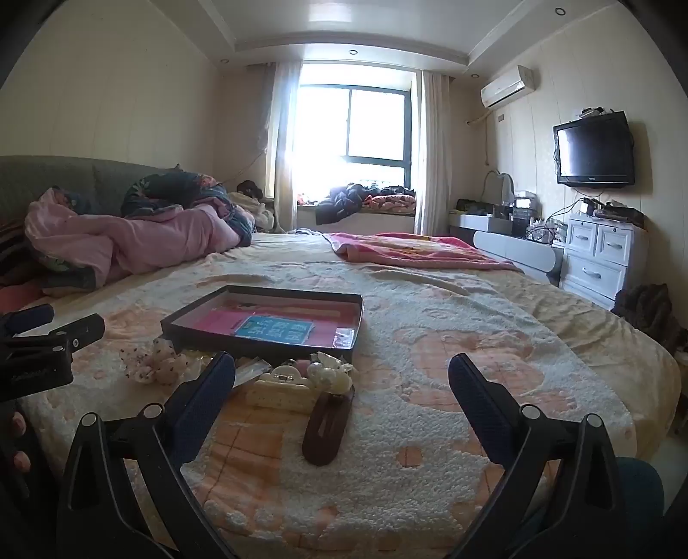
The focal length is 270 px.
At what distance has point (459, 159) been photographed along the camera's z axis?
2773 mm

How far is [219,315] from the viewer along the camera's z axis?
0.466 meters

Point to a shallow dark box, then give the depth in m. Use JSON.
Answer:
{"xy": [258, 342], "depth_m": 0.314}

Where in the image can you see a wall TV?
(594, 148)

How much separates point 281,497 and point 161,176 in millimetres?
1544

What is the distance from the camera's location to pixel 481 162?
268.2 cm

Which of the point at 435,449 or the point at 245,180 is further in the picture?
the point at 245,180

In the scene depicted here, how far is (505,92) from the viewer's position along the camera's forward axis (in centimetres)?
176.6

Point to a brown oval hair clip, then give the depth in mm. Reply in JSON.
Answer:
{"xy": [327, 428], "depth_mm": 205}

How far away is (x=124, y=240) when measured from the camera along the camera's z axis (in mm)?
661

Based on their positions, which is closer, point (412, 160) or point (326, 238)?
point (326, 238)

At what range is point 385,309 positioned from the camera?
1.797 ft

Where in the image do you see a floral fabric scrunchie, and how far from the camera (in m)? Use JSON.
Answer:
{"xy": [157, 361], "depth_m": 0.252}

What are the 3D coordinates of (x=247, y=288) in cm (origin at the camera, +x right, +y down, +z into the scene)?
(-20.0, 1.2, 54.4)

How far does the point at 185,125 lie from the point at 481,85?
3.584 metres

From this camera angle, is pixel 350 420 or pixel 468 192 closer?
pixel 350 420

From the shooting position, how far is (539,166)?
1697 mm

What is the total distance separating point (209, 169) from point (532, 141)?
11.413ft

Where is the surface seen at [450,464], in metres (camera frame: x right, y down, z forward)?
(0.094, 0.156, 0.173)

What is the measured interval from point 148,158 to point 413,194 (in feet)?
9.575

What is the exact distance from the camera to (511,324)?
0.437m
